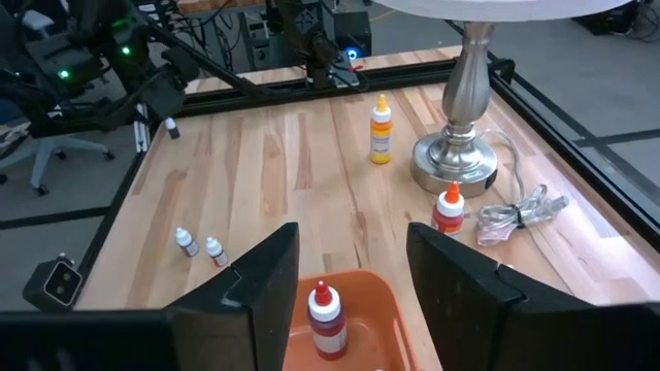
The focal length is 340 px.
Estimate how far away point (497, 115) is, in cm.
64.1
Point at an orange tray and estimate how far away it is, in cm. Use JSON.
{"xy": [378, 343], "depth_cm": 34.8}
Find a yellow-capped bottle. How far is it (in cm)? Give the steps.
Position in the image: (382, 120)
Edges: (380, 163), (383, 95)
Apparent size = sqrt((383 - 380)**2 + (163 - 95)**2) = 68 px
True size ~ 11.2 cm
Distance from the camera = focal length * true size / apparent size = 340 * 11.2 / 68 = 56.0 cm
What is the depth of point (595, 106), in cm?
204.6
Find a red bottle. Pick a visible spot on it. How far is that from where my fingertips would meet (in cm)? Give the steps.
Where the fingertips would meet: pixel (361, 241), depth ~ 10.9 cm
Red bottle: pixel (326, 314), depth ~ 28.5 cm
Forward = object depth - fingertip depth = 28.5 - 10.9 = 17.6 cm
Right of the fingertips ~ -1.2 cm
Down from the fingertips ~ 9.3 cm
Straight-line distance = sqrt(forward**2 + right**2 + down**2) = sqrt(17.6**2 + (-1.2)**2 + 9.3**2) = 19.9 cm
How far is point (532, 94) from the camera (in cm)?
221.3
